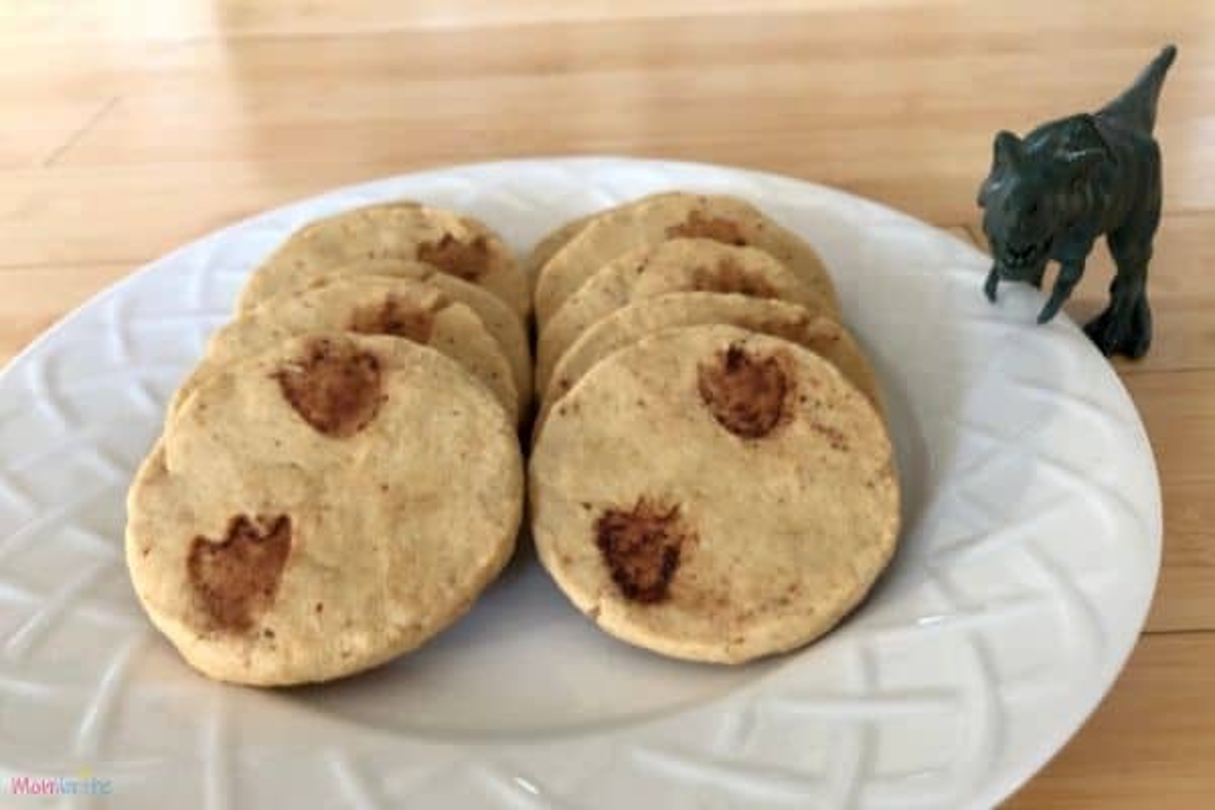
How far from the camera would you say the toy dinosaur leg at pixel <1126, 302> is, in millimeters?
The toy dinosaur leg at pixel <1126, 302> sits about 378 millimeters away.
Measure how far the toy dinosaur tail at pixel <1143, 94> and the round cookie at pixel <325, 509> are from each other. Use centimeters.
Approximately 20.2 centimeters.
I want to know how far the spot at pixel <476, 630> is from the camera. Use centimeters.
32.1 centimeters from the camera.
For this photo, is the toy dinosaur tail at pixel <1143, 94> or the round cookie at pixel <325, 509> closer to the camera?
The nearer one is the round cookie.
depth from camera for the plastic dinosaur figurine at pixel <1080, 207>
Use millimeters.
Close to 342 millimeters.
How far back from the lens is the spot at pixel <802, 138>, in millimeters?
Looks like 503 millimeters.
